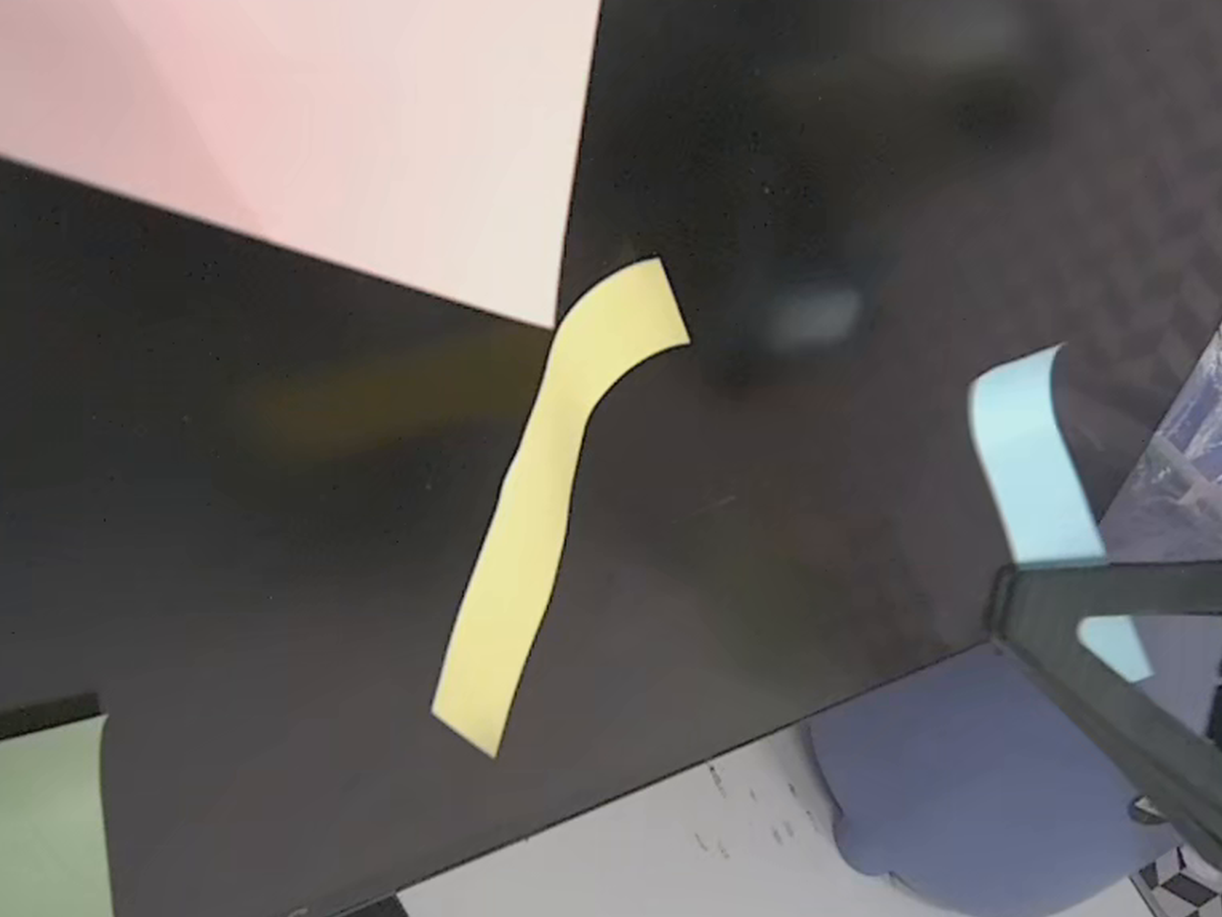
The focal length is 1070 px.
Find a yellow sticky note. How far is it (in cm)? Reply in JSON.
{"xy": [622, 322], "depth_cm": 17.7}
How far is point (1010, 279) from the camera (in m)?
0.245
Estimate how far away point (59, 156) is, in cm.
10.1
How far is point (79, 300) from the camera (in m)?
0.120
